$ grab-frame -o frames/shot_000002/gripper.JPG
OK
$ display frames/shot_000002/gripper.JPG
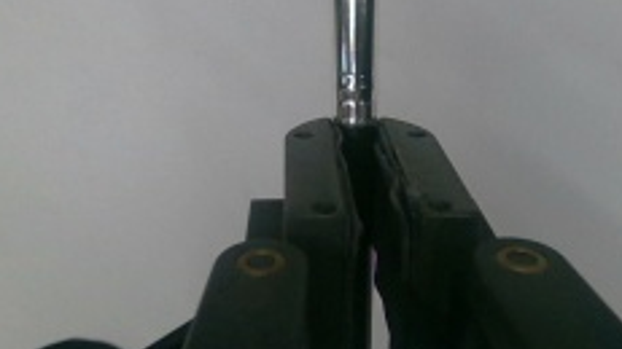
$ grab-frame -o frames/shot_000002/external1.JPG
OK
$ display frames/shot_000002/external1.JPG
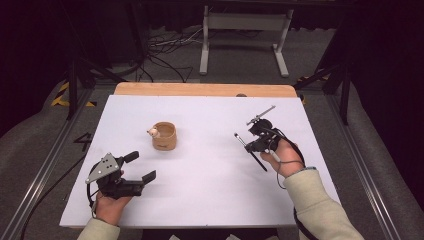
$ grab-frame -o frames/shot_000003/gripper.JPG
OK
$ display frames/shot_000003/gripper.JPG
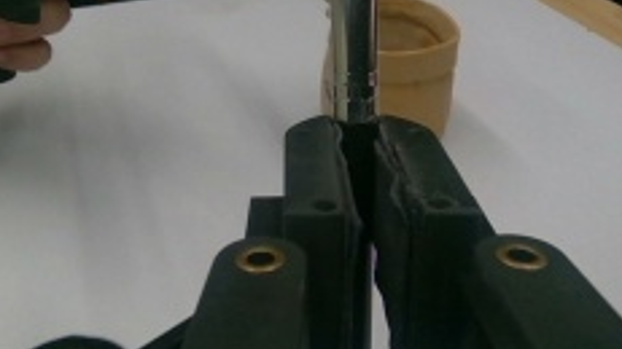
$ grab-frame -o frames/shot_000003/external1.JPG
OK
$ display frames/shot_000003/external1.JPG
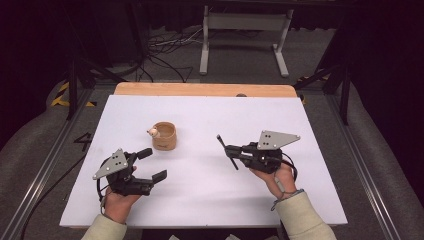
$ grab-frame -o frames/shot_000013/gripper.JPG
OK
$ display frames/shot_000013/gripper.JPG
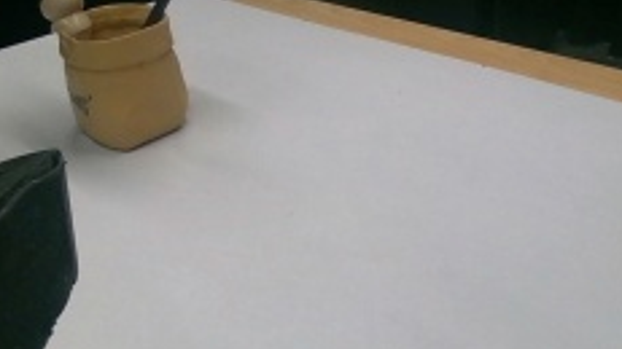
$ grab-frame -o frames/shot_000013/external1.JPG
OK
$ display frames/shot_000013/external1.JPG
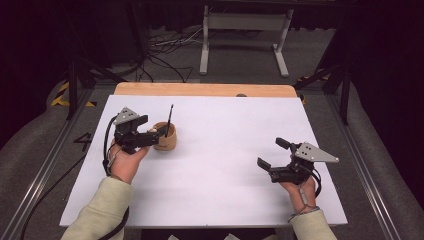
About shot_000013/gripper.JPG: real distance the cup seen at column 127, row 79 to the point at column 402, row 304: 21.5 centimeters.
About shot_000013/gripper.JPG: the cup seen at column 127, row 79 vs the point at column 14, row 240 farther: The cup seen at column 127, row 79.
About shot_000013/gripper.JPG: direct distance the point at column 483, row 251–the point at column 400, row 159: 8.8 centimeters.
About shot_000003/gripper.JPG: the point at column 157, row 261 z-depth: 28.8 centimeters.
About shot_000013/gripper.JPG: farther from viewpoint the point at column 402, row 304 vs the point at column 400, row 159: The point at column 400, row 159.
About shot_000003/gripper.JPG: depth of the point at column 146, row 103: 39.2 centimeters.
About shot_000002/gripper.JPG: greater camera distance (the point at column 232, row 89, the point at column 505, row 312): The point at column 232, row 89.
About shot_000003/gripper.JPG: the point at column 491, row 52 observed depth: 45.2 centimeters.
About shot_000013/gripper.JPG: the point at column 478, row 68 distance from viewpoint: 45.2 centimeters.
